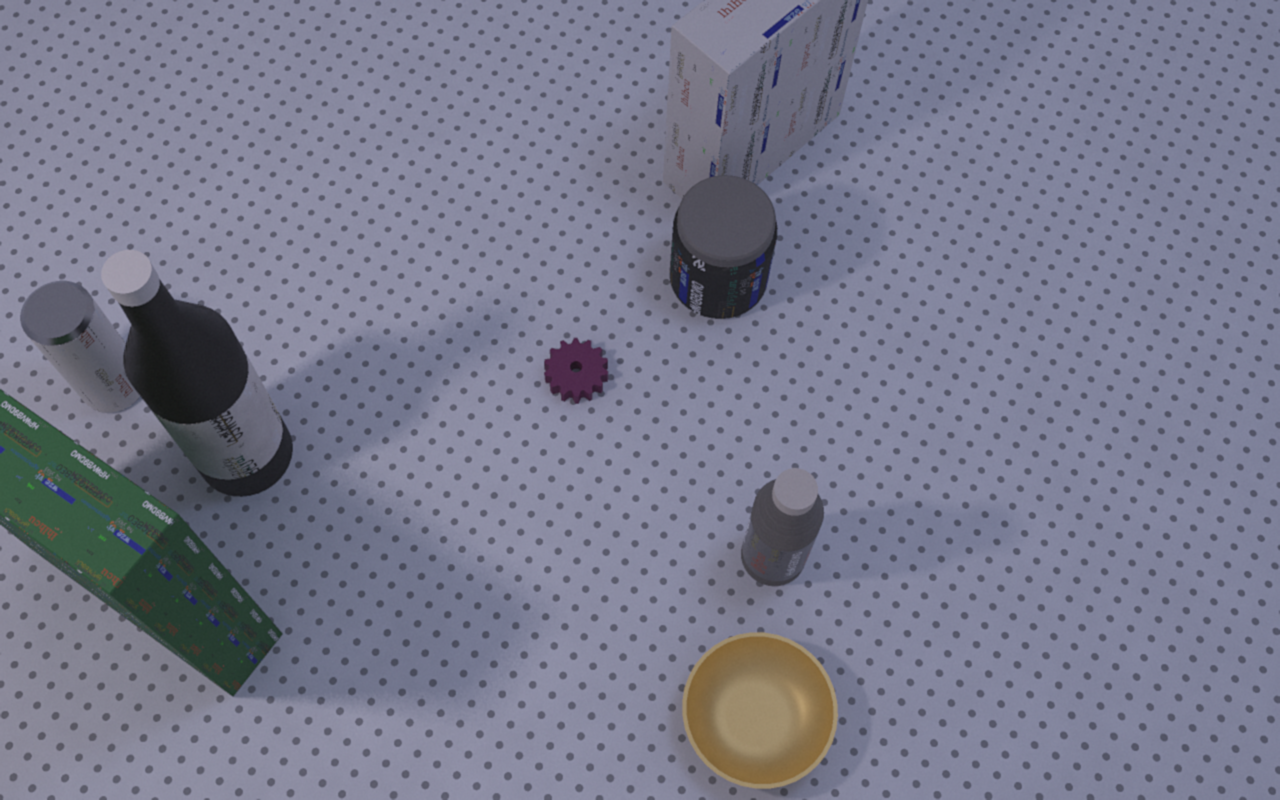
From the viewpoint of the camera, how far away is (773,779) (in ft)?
3.352

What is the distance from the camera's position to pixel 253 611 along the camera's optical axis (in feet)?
3.287

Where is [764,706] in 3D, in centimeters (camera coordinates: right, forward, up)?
(9.3, 105.9, -22.8)

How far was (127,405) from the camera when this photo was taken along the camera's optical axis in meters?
1.144

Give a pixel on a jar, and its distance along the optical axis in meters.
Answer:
[722, 247], 1.101 meters

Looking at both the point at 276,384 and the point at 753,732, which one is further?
the point at 276,384

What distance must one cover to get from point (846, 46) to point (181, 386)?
594mm

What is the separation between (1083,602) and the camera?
43.28 inches

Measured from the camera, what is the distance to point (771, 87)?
3.634 ft

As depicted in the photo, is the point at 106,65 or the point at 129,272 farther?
the point at 106,65

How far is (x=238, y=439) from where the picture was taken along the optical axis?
1031 mm

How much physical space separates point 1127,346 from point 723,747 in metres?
0.479

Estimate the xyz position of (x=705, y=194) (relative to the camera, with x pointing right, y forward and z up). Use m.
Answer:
(0.052, 1.120, 0.162)

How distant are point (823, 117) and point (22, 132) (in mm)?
705

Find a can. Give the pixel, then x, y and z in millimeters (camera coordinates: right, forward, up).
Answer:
[79, 344], at (-410, 1040, 41)

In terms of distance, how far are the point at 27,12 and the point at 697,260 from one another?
0.682 meters

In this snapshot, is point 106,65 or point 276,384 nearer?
point 276,384

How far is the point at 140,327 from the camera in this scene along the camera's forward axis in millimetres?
898

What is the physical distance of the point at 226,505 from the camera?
44.07 inches
